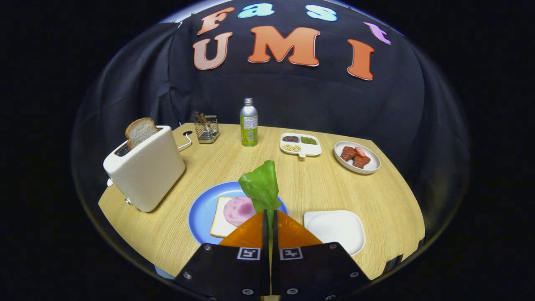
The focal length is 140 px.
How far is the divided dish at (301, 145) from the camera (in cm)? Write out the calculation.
True size ≈ 16.3 cm
Opposite edges: (280, 143), (321, 147)
Size in pixels = √((321 − 280)² + (147 − 143)²) = 41 px
Depth = focal length × true size ÷ size in pixels = 140 × 16.3 ÷ 41 = 55.7 cm
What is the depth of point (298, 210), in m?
0.285
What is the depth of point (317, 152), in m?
0.484
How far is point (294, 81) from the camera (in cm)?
60.3
